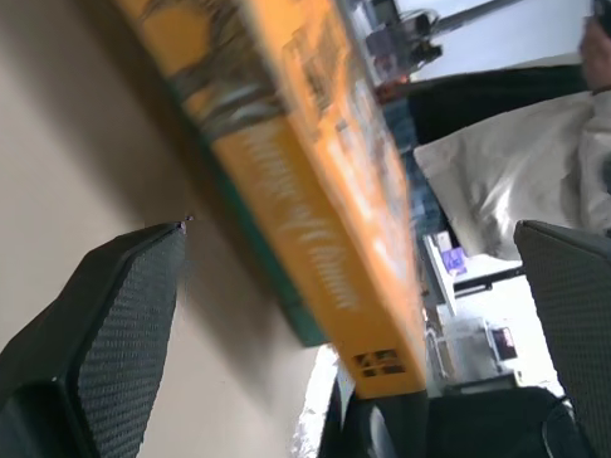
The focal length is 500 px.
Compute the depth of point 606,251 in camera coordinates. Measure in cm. Around 7.5 cm.
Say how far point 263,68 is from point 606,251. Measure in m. Roughly 0.088 m.
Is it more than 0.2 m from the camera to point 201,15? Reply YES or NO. NO
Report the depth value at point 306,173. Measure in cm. It's roughly 14.4 cm from the lens.
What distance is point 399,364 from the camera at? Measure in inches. That's 7.6 in.
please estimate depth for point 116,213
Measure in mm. It's about 142 mm away.
